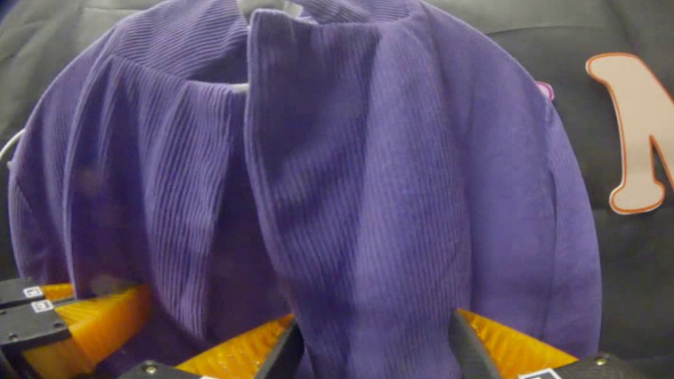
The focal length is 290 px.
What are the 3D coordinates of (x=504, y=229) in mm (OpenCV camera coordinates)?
(107, 29, 158)

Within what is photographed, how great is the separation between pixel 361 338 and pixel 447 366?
0.189 ft

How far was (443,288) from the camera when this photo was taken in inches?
4.81

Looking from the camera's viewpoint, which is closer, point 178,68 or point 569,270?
point 178,68

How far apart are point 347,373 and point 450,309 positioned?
0.07m

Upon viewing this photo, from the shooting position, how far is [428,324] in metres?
0.12

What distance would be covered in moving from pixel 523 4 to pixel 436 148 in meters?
0.56

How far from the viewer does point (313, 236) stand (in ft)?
0.39

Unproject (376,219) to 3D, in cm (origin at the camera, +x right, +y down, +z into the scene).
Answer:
(1.7, 1.5, 12.0)

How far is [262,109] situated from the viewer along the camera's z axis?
0.347ft

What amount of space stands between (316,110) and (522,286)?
0.18 meters

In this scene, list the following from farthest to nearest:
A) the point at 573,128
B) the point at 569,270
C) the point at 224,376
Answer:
the point at 573,128
the point at 569,270
the point at 224,376

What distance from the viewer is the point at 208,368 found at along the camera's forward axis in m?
0.08

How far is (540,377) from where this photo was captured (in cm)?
5.5

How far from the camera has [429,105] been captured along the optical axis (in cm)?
12.6

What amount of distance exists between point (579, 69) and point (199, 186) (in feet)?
1.79

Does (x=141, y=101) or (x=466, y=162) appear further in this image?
(x=466, y=162)

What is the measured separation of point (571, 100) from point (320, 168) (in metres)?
0.46

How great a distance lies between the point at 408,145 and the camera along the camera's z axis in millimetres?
121

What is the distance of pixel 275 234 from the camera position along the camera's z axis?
0.11 meters

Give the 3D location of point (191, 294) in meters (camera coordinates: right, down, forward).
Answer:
(-0.069, 0.054, 0.112)

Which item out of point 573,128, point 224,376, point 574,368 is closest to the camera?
point 574,368

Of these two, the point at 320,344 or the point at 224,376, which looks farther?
the point at 320,344
